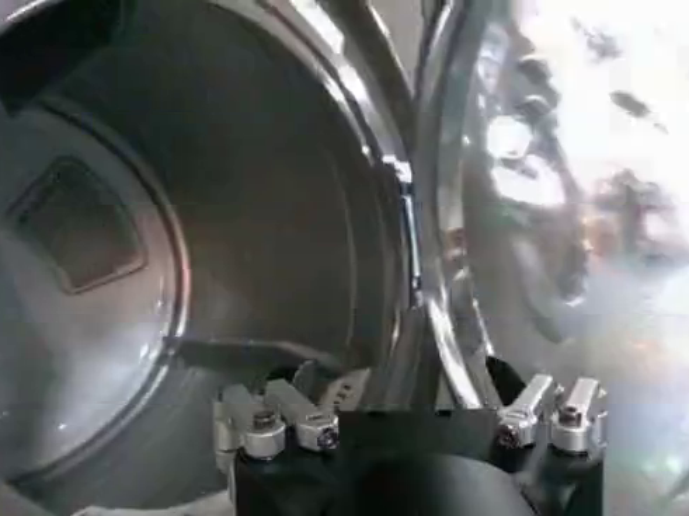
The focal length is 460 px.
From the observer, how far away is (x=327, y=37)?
46.6 centimetres

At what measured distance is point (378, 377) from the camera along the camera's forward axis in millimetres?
507

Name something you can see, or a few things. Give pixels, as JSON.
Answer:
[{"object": "steel drum", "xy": [90, 251]}]

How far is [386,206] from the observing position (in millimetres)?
558

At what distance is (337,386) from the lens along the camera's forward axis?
500mm

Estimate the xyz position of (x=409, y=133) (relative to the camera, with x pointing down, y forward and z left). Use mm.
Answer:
(-147, 545, -77)

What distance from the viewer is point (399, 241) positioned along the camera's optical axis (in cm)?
55.8

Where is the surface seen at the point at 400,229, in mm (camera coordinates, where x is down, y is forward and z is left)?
(-35, 557, -69)

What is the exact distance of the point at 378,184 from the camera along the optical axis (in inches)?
21.74

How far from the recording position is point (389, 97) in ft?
1.729

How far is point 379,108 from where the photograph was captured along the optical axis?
0.523m
